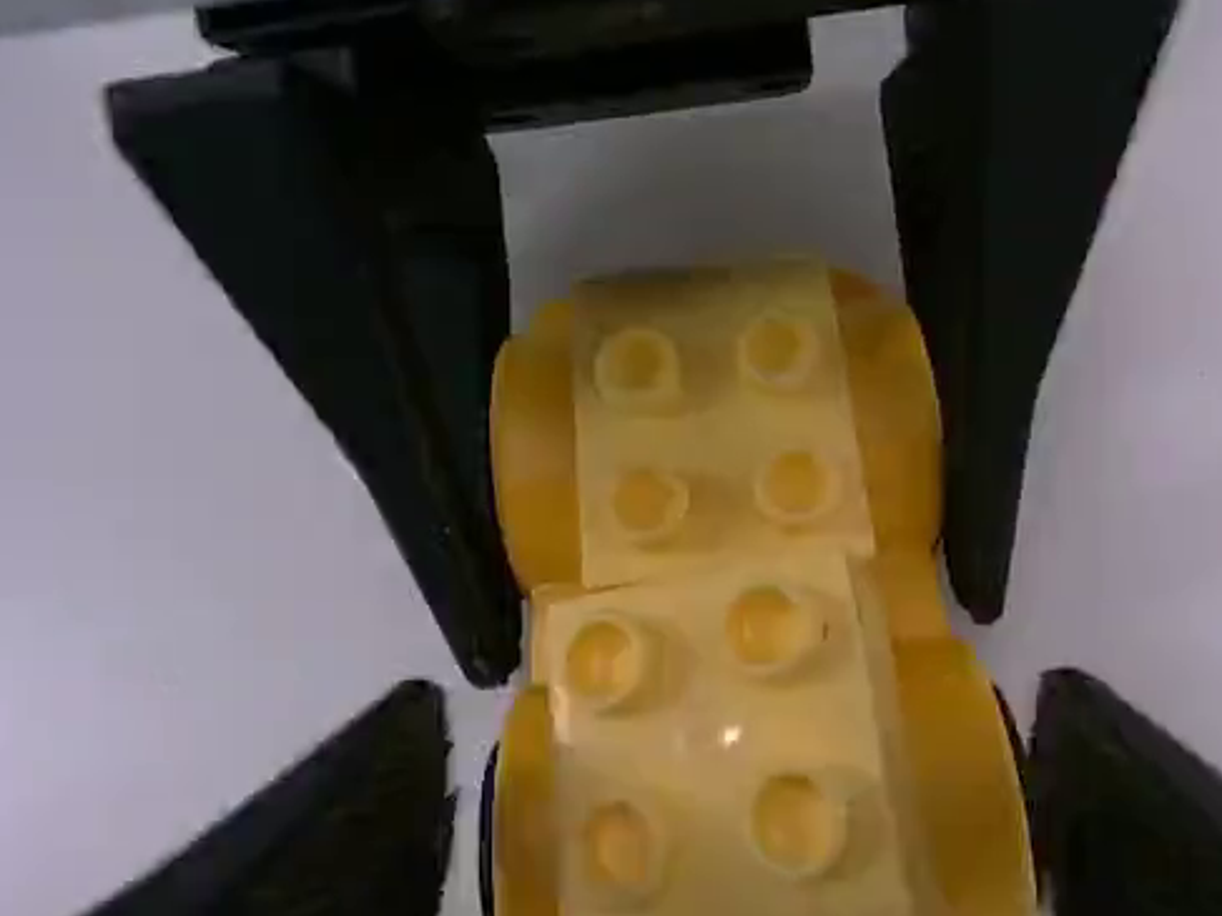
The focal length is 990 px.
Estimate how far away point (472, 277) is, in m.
0.12
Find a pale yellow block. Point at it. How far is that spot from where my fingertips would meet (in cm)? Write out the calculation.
Where the fingertips would meet: at (745, 731), depth ≈ 9.5 cm
Pale yellow block: at (738, 821), depth ≈ 9.1 cm
Ahead = object depth − fingertip depth = 9.1 − 9.5 = -0.4 cm
Right of the fingertips ≈ -0.1 cm
Down from the fingertips ≈ 0.7 cm
Distance = √(ahead² + right² + down²) = √((-0.4)² + (-0.1)² + 0.7²) = 0.8 cm
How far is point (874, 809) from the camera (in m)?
0.09
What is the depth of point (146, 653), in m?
0.15
